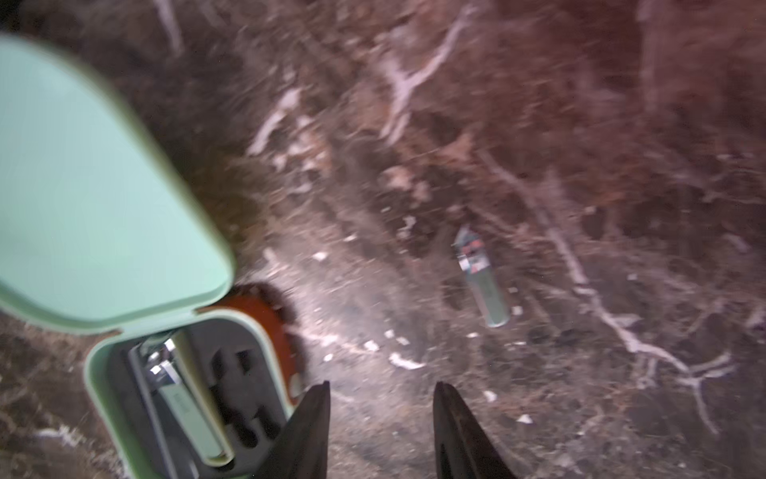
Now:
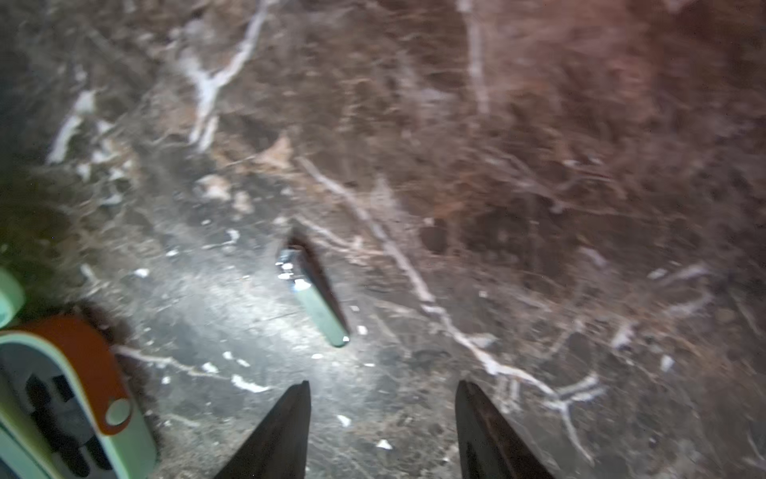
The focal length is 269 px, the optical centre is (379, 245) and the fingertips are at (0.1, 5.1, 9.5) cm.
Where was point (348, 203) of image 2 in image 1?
[519, 192]
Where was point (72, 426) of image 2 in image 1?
[239, 400]
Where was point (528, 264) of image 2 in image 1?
[676, 249]
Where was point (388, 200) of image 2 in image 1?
[555, 190]
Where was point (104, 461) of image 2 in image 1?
[274, 432]
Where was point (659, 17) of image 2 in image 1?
out of view
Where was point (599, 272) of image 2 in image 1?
[741, 257]
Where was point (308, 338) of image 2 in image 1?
[466, 318]
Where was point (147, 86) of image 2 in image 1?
[348, 86]
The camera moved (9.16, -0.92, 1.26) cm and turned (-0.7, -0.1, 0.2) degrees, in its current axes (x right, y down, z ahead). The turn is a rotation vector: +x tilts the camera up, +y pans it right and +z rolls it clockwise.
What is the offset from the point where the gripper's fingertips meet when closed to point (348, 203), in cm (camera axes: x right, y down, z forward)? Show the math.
Match in image 1: (519, 192)
Lens distortion: small
With the camera's turn undone = (519, 192) rotated by (0.7, 0.1, -0.2) degrees = (520, 188)
Shift in x = 520 − 348 = 172 px
Pixels from centre = 520 − 379 = 141 px
Depth = (focal length × move right − pixels from centre × move ahead) / shift = (269 × 9.16 − 141 × 1.26) / 172 = (2464.04 − 177.66) / 172 = 2286.38 / 172 = 13.3 cm
Right of the camera = (x − centre x) × depth / focal length = (348 − 379) × 13.3 / 269 = -1.5 cm
Down from the camera = (y − centre y) × depth / focal length = (203 − 245) × 13.3 / 269 = -2.1 cm
From the fingertips = (right, down, depth) − fingertips = (-1.5, -2.1, 13.3) − (0.1, 5.1, 9.5) = (-1.6, -7.2, 3.8) cm
Would closing now pinch that exact spot? no
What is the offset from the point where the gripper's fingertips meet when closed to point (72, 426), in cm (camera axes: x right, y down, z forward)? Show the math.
Match in image 1: (239, 400)
Lens distortion: small
With the camera's turn undone = (239, 400) rotated by (0.7, 0.1, -0.2) degrees = (241, 396)
Shift in x = 241 − 72 = 169 px
Pixels from centre = 241 − 379 = -138 px
Depth = (focal length × move right − pixels from centre × move ahead) / shift = (269 × 9.16 − (-138) × 1.26) / 169 = (2464.04 − (-173.88)) / 169 = 2637.92 / 169 = 15.6 cm
Right of the camera ≈ -17.9 cm
Down from the camera ≈ 9.8 cm
From the fingertips = (right, down, depth) − fingertips = (-17.9, 9.8, 15.6) − (0.1, 5.1, 9.5) = (-18.0, 4.7, 6.1) cm
Would closing now pinch that exact spot? no
